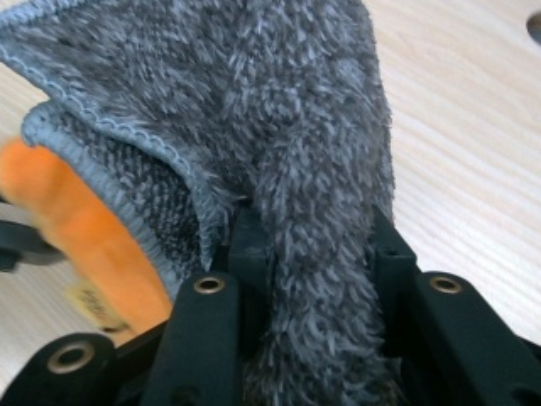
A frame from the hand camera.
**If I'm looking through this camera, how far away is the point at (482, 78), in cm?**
26.3 cm.

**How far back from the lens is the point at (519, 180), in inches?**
9.0 in.

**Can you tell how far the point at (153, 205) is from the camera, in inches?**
3.9 in.

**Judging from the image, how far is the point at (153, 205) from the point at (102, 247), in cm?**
3.7 cm.

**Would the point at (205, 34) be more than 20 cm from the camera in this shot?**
No.

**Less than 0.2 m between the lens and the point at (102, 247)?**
Yes.

